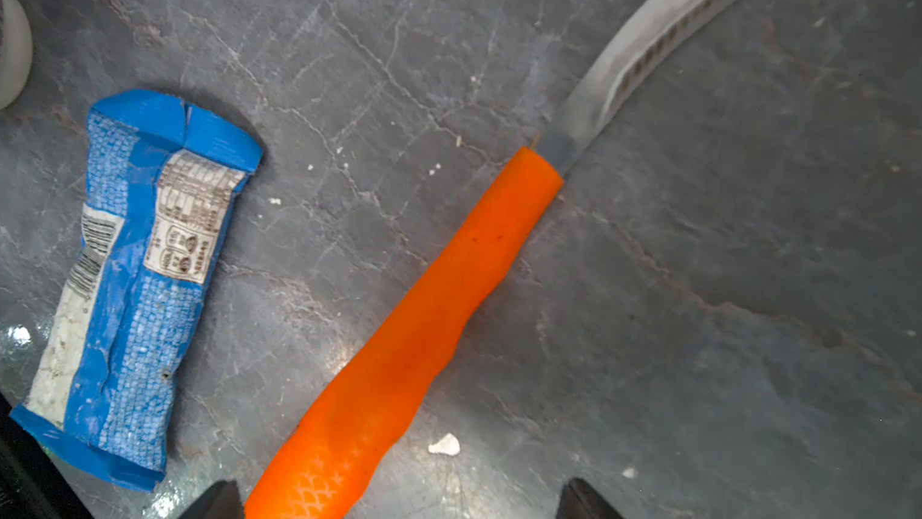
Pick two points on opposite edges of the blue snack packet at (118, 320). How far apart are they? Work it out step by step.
True size ≈ 13.1 cm
Opposite edges: (74, 465), (185, 102)
Size in pixels = √((185 - 74)² + (465 - 102)²) = 380 px
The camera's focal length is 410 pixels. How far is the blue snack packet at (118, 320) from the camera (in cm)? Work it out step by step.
Distance from the camera = focal length · true size / size in pixels = 410 · 13.1 / 380 = 14.1 cm
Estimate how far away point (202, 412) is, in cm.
15.5
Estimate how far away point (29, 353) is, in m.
0.172
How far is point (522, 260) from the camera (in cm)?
12.6
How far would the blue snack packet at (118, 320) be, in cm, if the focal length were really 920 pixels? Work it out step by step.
Distance from the camera = focal length · true size / size in pixels = 920 · 13.1 / 380 = 31.7 cm
